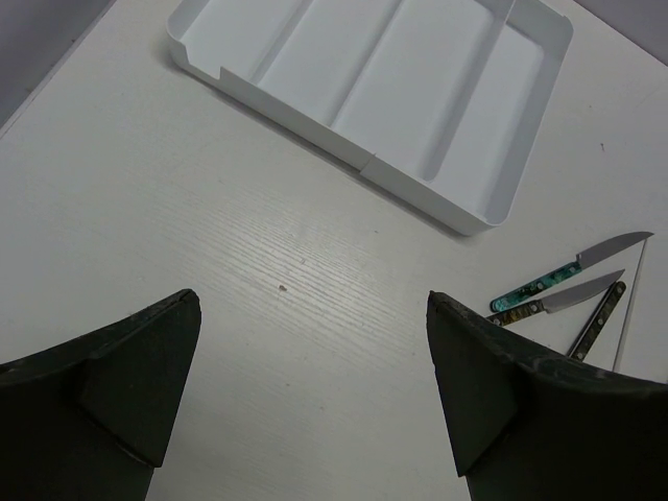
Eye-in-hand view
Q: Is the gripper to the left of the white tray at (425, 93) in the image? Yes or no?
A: yes
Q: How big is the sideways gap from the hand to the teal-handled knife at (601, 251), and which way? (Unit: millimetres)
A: The horizontal offset in the image from the tool tip to the teal-handled knife at (601, 251) is 302 millimetres to the right.
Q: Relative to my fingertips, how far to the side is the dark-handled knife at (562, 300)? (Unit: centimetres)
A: Lining my fingers up with the dark-handled knife at (562, 300) takes a sideways move of 24.3 centimetres to the right.
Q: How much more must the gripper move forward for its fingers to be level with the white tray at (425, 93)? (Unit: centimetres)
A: Depth-wise, along the approach, the white tray at (425, 93) lies in front of the fingers by 31.4 centimetres.
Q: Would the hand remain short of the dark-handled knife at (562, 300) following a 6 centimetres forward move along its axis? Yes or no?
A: yes
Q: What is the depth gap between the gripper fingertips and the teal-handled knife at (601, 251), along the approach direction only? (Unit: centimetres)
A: Ignoring sideways offset, the teal-handled knife at (601, 251) is ahead of the fingertips along the approach axis by 20.1 centimetres.
